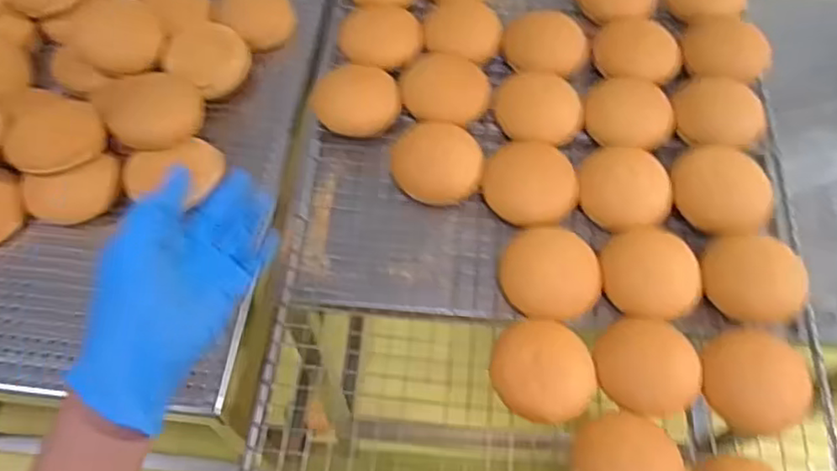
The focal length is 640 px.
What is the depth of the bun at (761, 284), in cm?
64.1
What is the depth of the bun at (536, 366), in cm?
58.7
